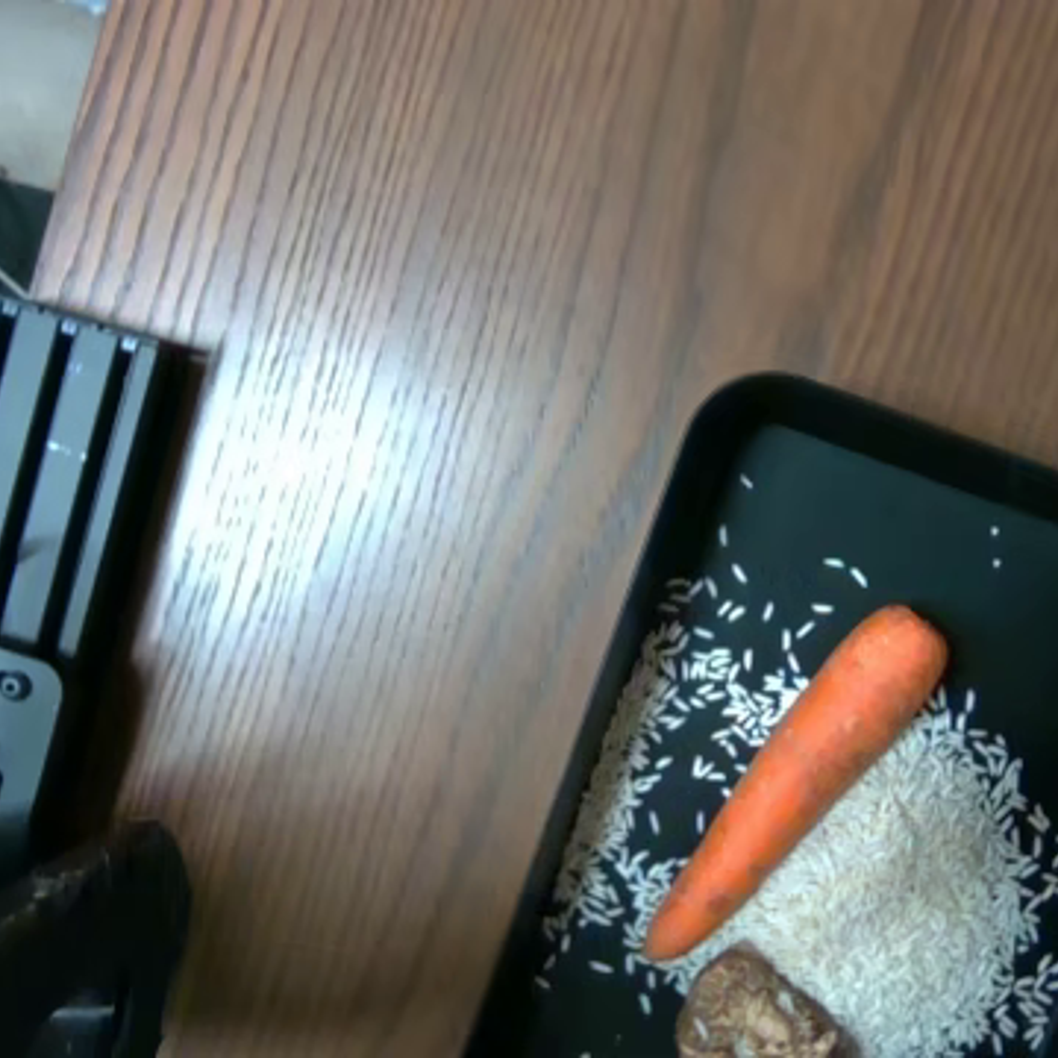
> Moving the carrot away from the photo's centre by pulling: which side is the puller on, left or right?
right
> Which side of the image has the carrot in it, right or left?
right
